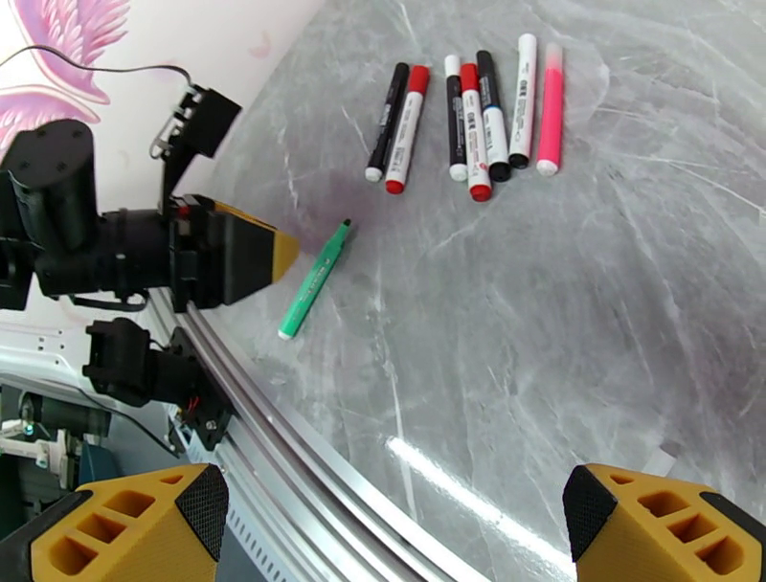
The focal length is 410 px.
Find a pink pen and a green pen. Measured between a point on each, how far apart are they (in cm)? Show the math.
Pink pen: pixel (549, 152), depth ≈ 25.4 cm
Green pen: pixel (315, 279), depth ≈ 35.9 cm
Offset across the image ≈ 19.7 cm
Depth offset = 35.9 - 25.4 = 10.5 cm
Total distance = √(offset across the image² + depth offset²) = √(19.7² + 10.5²) = 22.3 cm
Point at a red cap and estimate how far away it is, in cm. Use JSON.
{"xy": [418, 78], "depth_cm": 35.2}
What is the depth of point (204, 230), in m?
0.241
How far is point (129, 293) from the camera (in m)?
0.228
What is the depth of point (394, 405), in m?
0.288
